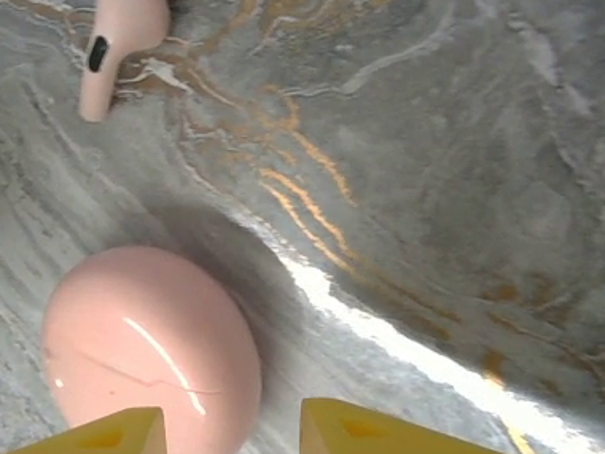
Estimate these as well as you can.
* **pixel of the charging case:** [152, 354]
